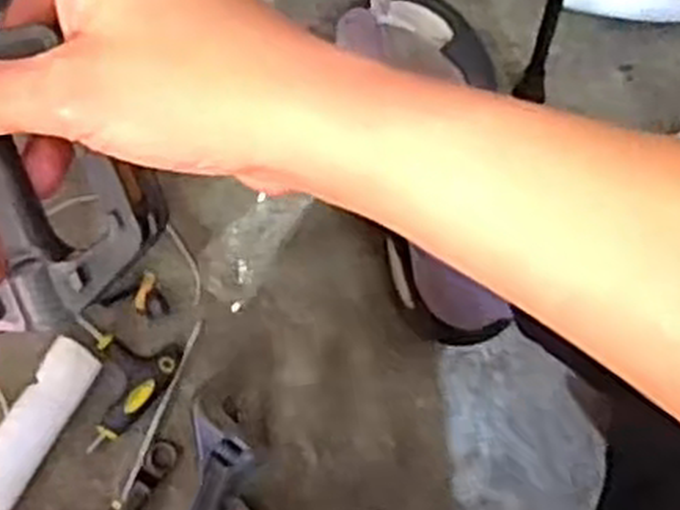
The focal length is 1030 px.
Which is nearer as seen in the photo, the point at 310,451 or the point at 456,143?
the point at 456,143

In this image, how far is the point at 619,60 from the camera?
2.775ft

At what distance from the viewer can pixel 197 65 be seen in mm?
282

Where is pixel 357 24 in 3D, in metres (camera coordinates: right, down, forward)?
(0.012, -0.171, 0.760)

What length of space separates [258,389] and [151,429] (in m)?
0.087

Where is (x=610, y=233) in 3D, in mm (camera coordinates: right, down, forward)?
(68, -6, 269)

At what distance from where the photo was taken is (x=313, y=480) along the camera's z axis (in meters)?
0.808

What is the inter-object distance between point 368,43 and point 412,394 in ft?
0.902

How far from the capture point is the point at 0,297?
1.139 ft

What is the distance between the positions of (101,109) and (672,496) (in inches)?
8.73

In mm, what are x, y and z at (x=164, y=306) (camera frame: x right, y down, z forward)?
(-137, 40, 789)

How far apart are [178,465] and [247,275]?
0.507ft

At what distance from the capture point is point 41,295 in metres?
0.341

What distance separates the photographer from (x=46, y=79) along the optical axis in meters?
0.295

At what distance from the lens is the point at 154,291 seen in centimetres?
78.7

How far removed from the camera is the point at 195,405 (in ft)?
2.592

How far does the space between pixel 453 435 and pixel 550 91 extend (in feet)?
0.939

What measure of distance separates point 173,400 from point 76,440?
7.8cm

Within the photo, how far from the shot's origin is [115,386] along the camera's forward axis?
0.776 metres
